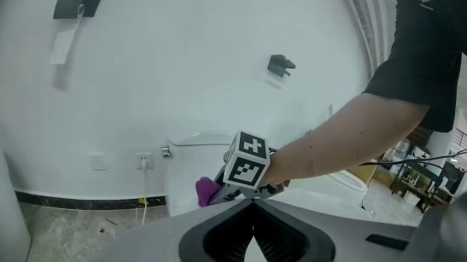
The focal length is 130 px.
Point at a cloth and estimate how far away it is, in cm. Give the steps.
Location: (207, 191)
Edges: (195, 184), (213, 198)
Apparent span = √((213 - 195)² + (198 - 184)²) = 23 px
Actual span ≈ 5.4 cm
Distance from the camera = focal length × actual span / apparent span = 130 × 5.4 / 23 = 30.5 cm
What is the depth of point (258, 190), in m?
0.274
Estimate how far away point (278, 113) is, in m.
1.032
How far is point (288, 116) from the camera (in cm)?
111.7
